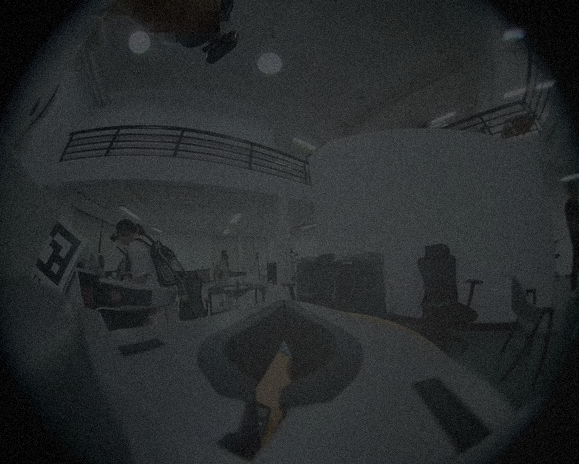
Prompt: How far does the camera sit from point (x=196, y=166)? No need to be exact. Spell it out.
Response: One hundred ninety-four centimetres.

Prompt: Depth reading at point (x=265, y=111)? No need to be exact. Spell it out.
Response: Three hundred eight centimetres.

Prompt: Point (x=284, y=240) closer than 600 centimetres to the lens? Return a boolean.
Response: True

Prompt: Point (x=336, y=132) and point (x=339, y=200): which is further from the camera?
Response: Point (x=336, y=132).

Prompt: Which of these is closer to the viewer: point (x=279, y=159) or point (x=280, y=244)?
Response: Point (x=280, y=244).

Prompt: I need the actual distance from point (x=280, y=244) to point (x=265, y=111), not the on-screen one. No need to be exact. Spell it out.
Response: Three hundred seventy-five centimetres.

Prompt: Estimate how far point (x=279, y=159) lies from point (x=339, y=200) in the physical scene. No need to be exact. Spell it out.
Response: One hundred seventy-six centimetres.

